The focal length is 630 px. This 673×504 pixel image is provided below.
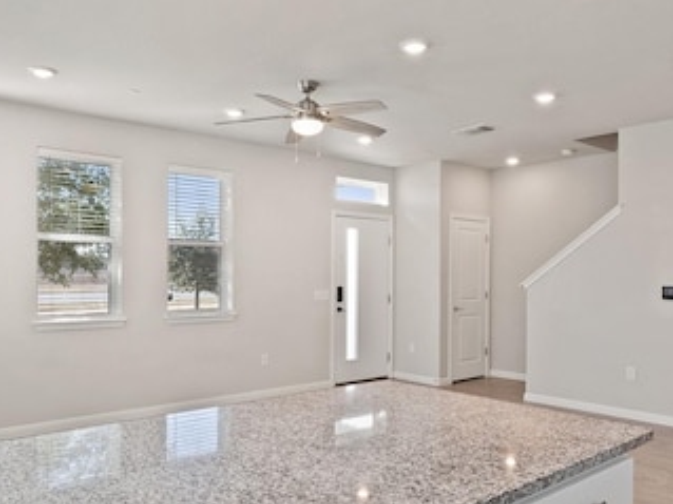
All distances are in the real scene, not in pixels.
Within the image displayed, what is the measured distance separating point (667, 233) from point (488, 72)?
2389 mm

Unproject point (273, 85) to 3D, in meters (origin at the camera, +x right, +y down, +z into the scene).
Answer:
(-0.45, -1.18, 4.70)

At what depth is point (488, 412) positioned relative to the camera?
6.42 feet

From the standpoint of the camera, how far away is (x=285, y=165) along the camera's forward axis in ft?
22.8

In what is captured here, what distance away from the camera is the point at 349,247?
749cm

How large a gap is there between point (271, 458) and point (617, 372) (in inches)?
204

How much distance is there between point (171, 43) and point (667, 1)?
2.72 metres

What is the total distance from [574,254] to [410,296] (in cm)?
220

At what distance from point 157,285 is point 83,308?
0.69 meters

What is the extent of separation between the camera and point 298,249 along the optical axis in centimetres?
698

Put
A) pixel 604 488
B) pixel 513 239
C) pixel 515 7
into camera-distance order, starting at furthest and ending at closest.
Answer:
pixel 513 239 > pixel 515 7 > pixel 604 488

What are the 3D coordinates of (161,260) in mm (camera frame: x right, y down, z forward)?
(-1632, 99, 5952)

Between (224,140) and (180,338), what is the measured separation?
6.58 feet

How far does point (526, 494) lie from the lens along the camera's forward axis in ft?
4.12

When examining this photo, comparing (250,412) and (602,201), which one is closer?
(250,412)

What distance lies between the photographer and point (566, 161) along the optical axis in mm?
7462

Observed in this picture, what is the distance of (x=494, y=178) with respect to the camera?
27.0ft

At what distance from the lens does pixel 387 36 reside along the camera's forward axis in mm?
3781

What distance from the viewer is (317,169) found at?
7.21 meters

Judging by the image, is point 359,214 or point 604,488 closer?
point 604,488

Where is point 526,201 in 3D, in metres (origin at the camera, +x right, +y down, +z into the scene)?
(2.35, -0.60, 7.87)

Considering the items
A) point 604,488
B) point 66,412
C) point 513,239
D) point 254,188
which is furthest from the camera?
point 513,239

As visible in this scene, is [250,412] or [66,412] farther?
[66,412]
